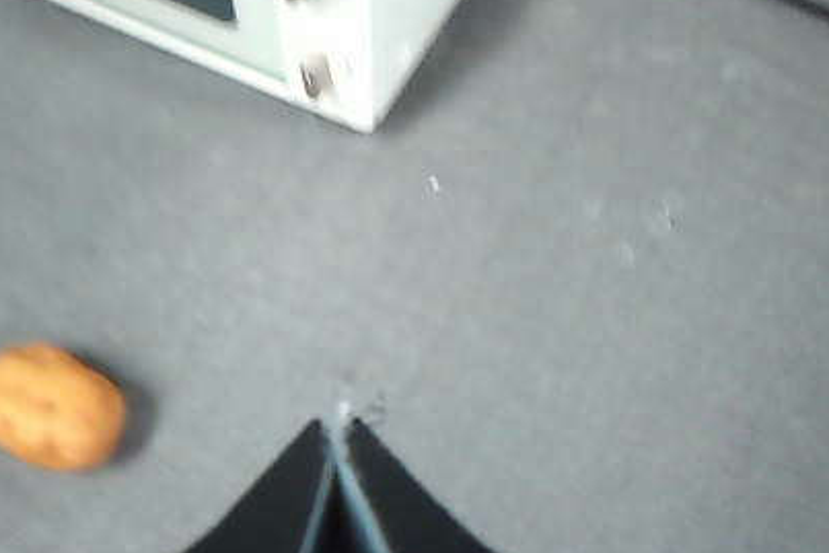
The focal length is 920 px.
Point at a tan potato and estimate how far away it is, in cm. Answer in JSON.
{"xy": [31, 399], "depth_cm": 49.8}
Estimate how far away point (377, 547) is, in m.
0.096
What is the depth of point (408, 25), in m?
0.589
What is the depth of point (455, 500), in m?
0.519
